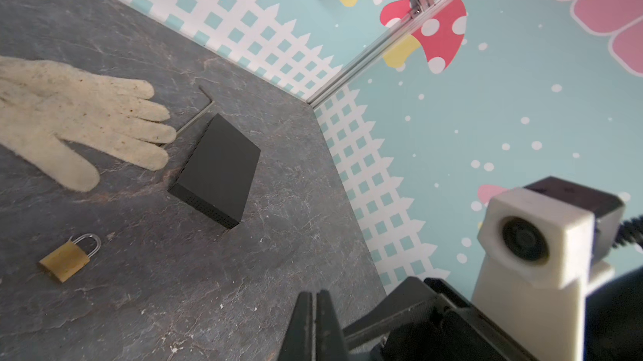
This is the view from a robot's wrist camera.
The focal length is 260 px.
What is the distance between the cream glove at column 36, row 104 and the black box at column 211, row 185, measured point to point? It's about 7.5 in.
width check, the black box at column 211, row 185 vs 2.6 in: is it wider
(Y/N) Y.
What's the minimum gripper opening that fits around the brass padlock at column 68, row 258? 1.0 in, roughly.
